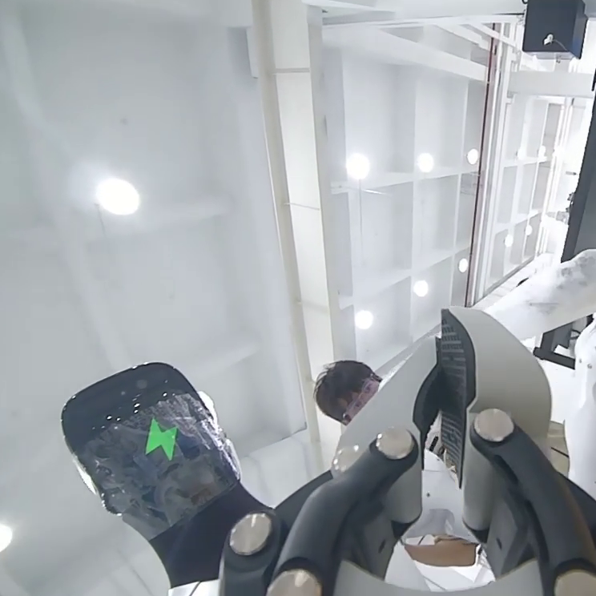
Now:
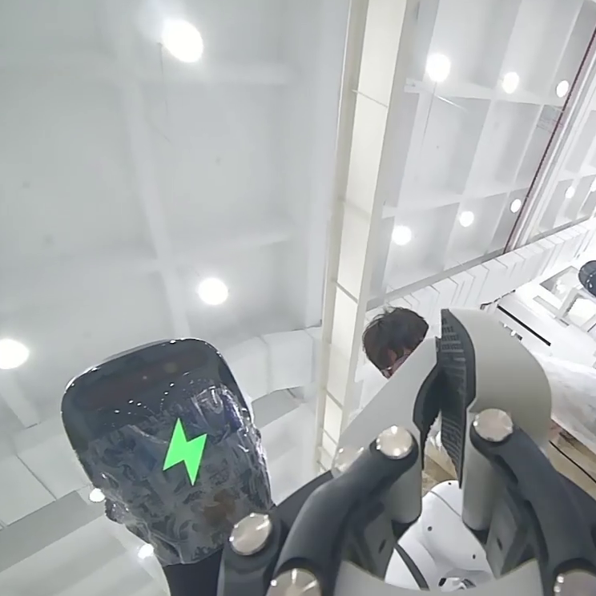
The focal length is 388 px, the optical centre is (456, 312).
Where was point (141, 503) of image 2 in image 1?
[131, 480]
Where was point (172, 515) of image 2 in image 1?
[157, 485]
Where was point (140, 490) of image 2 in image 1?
[129, 470]
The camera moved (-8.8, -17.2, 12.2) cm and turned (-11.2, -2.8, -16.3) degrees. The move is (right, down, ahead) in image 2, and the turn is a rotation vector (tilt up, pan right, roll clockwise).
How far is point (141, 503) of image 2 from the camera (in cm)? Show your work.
Same point in image 1: (131, 480)
Lens distortion: too large to triangulate
Depth by eye ≈ 33.6 cm
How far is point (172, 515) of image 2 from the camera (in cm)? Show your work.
Same point in image 1: (157, 485)
Lens distortion: too large to triangulate
Depth by eye ≈ 34.5 cm
